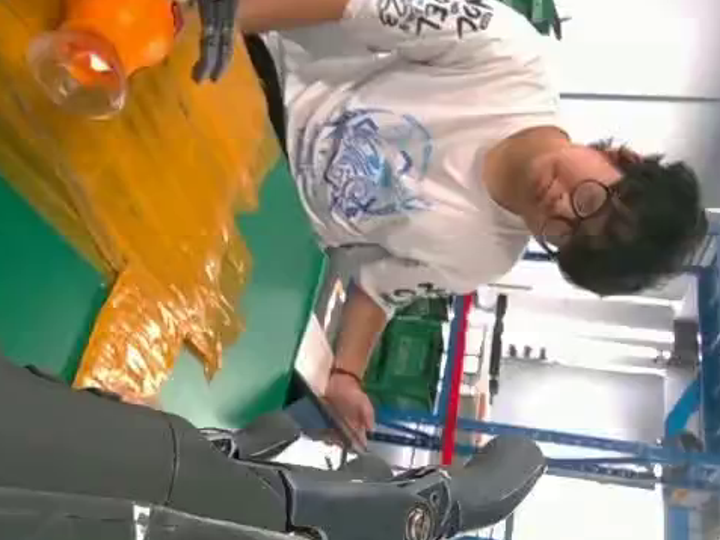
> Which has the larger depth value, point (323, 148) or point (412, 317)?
Point (412, 317)
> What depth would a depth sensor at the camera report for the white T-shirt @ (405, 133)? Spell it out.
Eighty-eight centimetres
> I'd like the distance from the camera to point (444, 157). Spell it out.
Eighty-eight centimetres
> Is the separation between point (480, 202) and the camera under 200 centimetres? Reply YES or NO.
YES
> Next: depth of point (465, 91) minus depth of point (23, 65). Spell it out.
Forty-three centimetres
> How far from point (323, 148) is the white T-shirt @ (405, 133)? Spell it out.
Twelve centimetres
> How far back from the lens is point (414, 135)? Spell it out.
Eighty-seven centimetres
